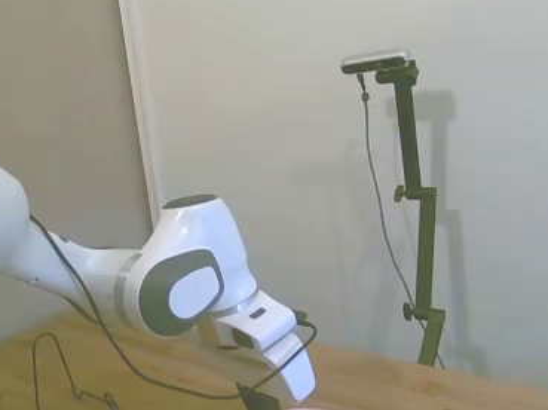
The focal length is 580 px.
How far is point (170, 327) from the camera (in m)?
0.61
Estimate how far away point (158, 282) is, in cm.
59.9
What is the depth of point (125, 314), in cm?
62.6
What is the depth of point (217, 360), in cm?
77.0
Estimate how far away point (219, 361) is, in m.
0.77
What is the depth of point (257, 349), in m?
0.65
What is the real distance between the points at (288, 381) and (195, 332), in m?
0.17
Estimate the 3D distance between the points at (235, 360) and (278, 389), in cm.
7.2
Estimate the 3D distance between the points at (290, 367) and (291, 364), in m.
0.004
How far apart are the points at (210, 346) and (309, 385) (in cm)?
15.6
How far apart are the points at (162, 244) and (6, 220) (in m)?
0.19
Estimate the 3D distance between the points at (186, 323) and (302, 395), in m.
0.17
